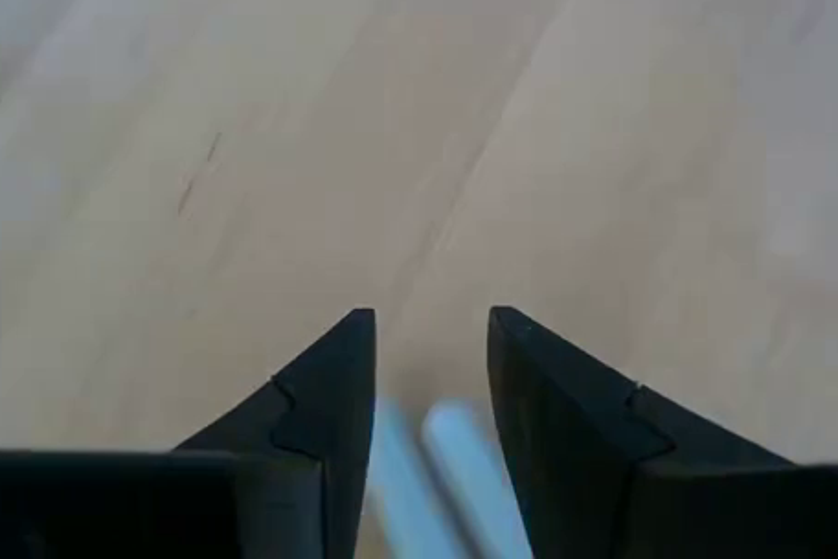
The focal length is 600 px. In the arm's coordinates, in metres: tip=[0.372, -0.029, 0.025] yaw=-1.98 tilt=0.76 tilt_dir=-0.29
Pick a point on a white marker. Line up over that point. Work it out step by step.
White marker: at (475, 477)
Where the gripper would land: (419, 366)
Error right in the picture ≈ 0.010 m
Error up in the picture ≈ -0.024 m
Picture right, in the arm's axes = (cos(yaw), sin(yaw)) = (cos(-1.98), sin(-1.98)) = (-0.398, -0.917)
Picture up, in the arm's axes = (-sin(yaw), cos(yaw)) = (0.917, -0.398)
Move = error right * picture right + error up * picture up = 0.010 * (-0.398, -0.917) + (-0.024) * (0.917, -0.398) = (-0.026, 0.000) m
New position = tip + move = (0.372, -0.029) + (-0.026, 0.000) = (0.346, -0.029) m
Length of the move = sqrt((-0.026)^2 + 0.000^2) = 0.026 m
Lined up before the move (within 0.02 m)? 0.026 >= 0.02, so no
